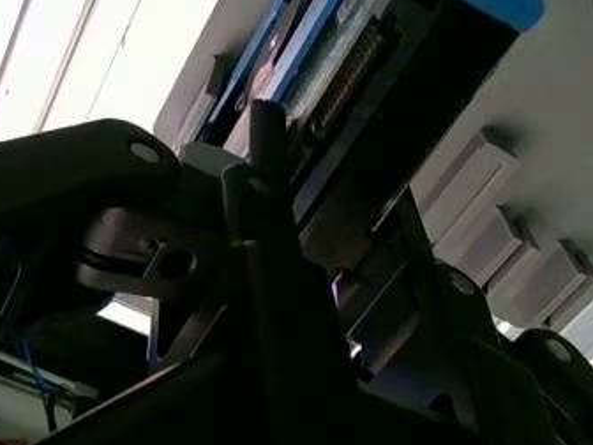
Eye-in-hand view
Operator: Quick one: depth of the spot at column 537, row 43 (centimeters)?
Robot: approximately 27.2 cm
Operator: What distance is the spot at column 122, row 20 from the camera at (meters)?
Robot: approximately 0.274 m
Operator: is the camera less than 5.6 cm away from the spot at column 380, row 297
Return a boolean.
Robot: false
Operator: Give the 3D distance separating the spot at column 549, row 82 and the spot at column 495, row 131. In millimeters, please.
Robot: approximately 28 mm
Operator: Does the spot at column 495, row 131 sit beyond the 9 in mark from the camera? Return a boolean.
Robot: true
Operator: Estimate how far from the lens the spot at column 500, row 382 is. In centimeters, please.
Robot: approximately 9.6 cm
